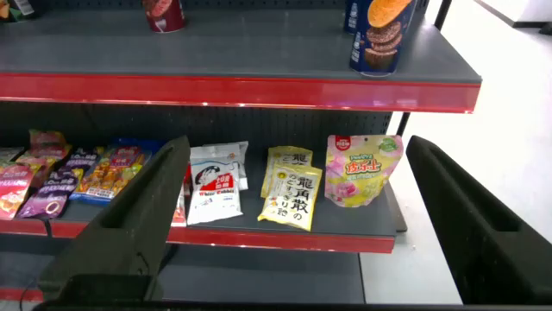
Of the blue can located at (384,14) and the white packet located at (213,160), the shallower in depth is the blue can.
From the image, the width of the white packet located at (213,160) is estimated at 11.5 cm.
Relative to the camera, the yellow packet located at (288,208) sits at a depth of 70.3 cm.
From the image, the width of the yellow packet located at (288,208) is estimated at 11.9 cm.
